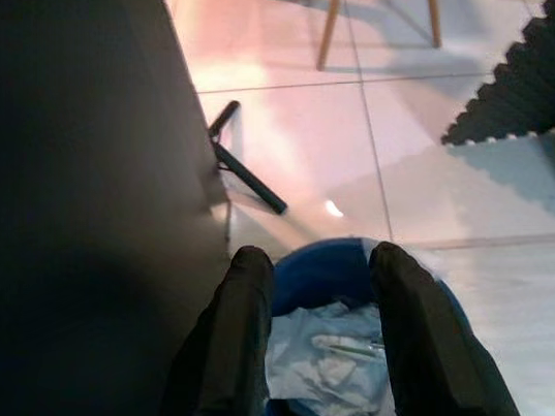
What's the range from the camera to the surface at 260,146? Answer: 97.1 centimetres
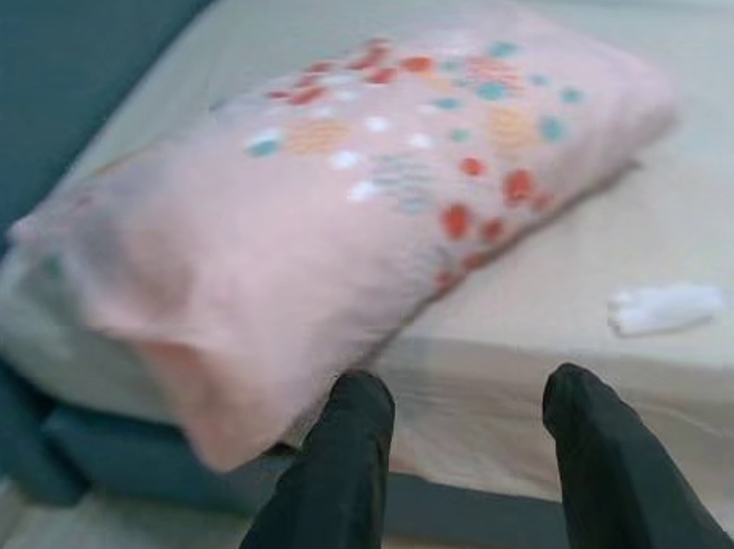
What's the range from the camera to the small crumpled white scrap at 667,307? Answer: 58.6 centimetres
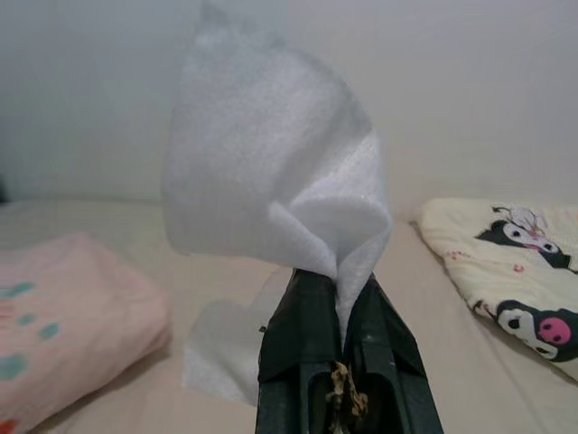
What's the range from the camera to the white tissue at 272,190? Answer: 8.4 centimetres
